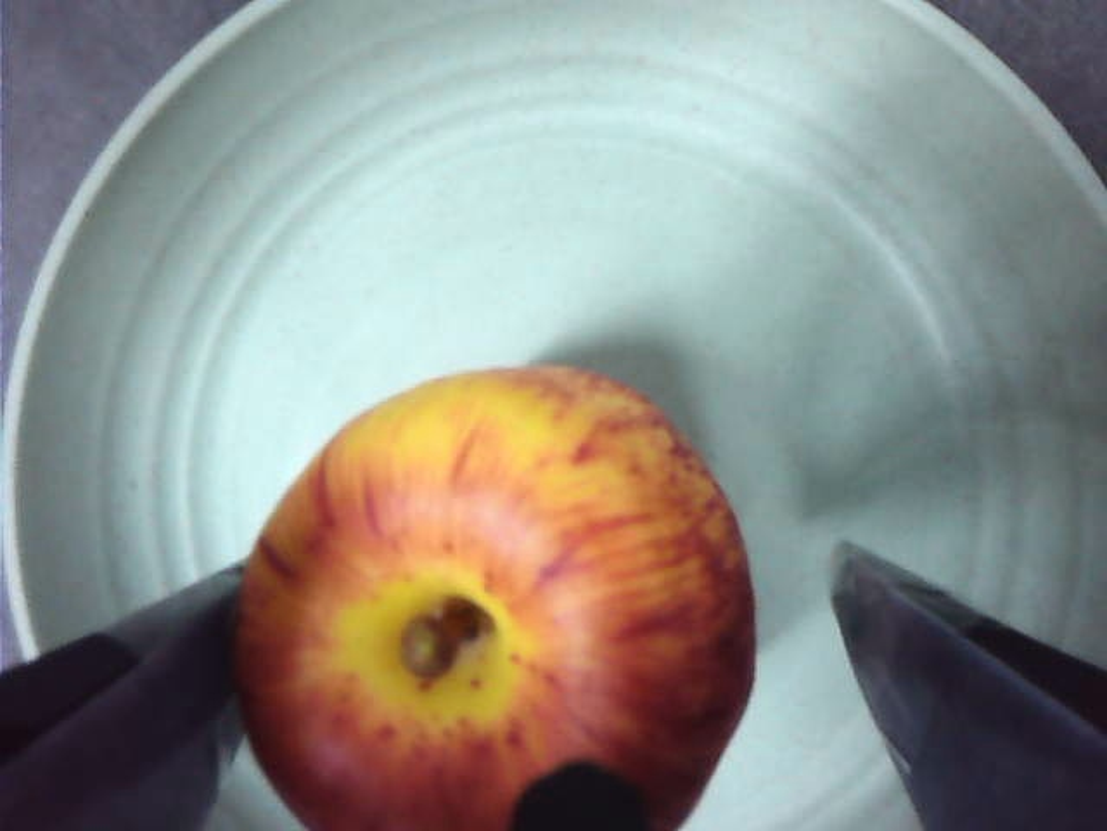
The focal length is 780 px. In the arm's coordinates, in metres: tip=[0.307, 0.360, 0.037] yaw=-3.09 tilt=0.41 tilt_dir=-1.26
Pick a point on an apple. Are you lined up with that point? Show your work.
Apple: pixel (497, 592)
Where the gripper would land: (566, 564)
Error right in the image ≈ -0.003 m
Error up in the image ≈ 0.004 m
Image right, in the arm's axes = (cos(yaw), sin(yaw)) = (cos(-3.09), sin(-3.09)) = (-0.999, -0.052)
Image up, in the arm's axes = (-sin(yaw), cos(yaw)) = (0.052, -0.999)
Move = error right * image right + error up * image up = -0.003 * (-0.999, -0.052) + 0.004 * (0.052, -0.999) = (0.003, -0.004) m
Goal = tip + move = (0.307, 0.360) + (0.003, -0.004) = (0.310, 0.356) m
Length of the move = sqrt(0.003^2 + (-0.004)^2) = 0.005 m
Lined up (within 0.02 m)? 0.005 < 0.02, so yes
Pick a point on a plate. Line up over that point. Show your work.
Plate: pixel (801, 217)
Where the gripper would land: (566, 564)
Error right in the image ≈ 0.041 m
Error up in the image ≈ 0.062 m
Image right, in the arm's axes = (cos(yaw), sin(yaw)) = (cos(-3.09), sin(-3.09)) = (-0.999, -0.052)
Image up, in the arm's axes = (-sin(yaw), cos(yaw)) = (0.052, -0.999)
Move = error right * image right + error up * image up = 0.041 * (-0.999, -0.052) + 0.062 * (0.052, -0.999) = (-0.038, -0.064) m
Goal = tip + move = (0.307, 0.360) + (-0.038, -0.064) = (0.269, 0.296) m
Length of the move = sqrt((-0.038)^2 + (-0.064)^2) = 0.074 m
Lined up before moving (within 0.02 m)? 0.074 >= 0.02, so no
